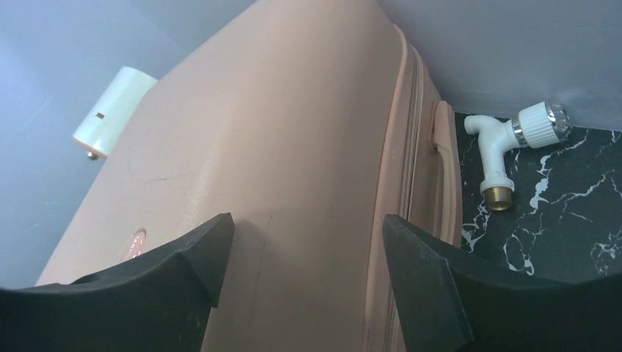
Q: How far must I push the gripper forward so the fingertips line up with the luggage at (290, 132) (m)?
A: 0.054 m.
